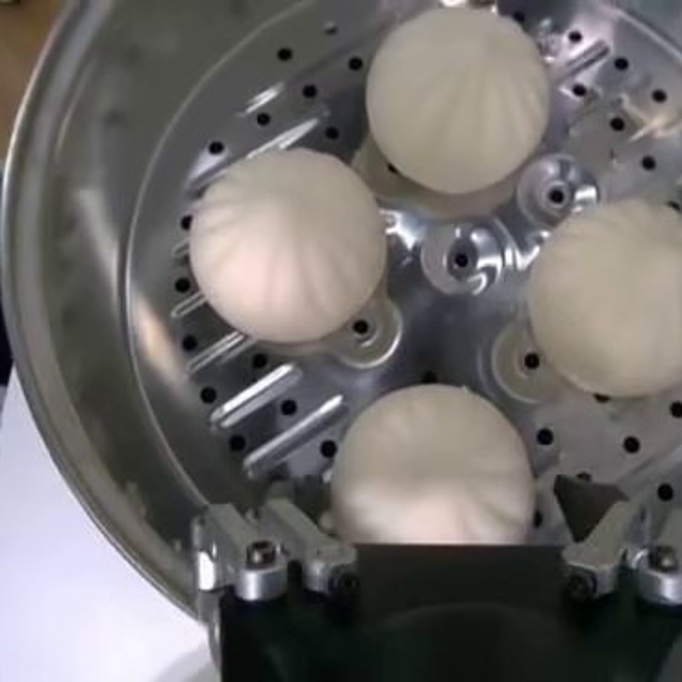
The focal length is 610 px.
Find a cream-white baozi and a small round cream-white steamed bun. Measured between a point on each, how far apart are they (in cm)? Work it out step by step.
Cream-white baozi: at (625, 299), depth: about 21.4 cm
Small round cream-white steamed bun: at (288, 227), depth: about 21.5 cm
Gap across the image: about 12.2 cm
Depth gap = 21.5 - 21.4 = 0.1 cm
Straight-line distance = sqrt(gap across the image^2 + depth gap^2) = sqrt(12.2^2 + 0.1^2) = 12.2 cm
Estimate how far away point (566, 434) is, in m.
0.247
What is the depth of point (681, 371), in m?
0.224
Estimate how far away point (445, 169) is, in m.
0.247
